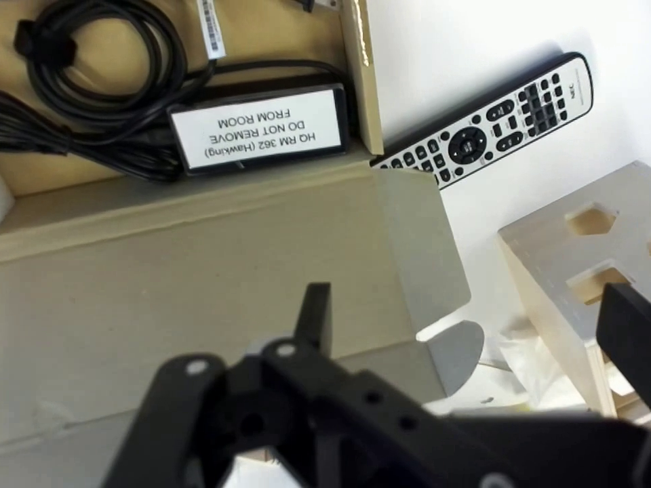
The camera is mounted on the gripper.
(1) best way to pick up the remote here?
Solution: Grip it across its narrow width near the exposed middle, without pressing the buttons, and ease it clear of the cardboard flap.
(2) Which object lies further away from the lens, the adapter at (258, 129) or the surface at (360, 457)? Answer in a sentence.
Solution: The adapter at (258, 129), it's more distant.
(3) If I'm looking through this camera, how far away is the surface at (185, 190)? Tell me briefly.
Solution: About 33.7 cm.
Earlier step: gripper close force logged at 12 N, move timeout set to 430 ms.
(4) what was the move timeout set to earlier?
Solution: 430 ms
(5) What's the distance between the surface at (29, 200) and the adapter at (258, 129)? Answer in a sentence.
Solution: It comes to 16.7 cm.
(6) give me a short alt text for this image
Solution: Wrist-camera view of an open box of cables beside a remote on a white surface.
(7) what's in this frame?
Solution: An open cardboard box holding black cables and a labelled black power adapter, with a remote control and a box with shaped cutouts to its right, and black gripper parts in the foreground.
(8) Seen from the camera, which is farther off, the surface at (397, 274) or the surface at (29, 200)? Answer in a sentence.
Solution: My answer is the surface at (29, 200).
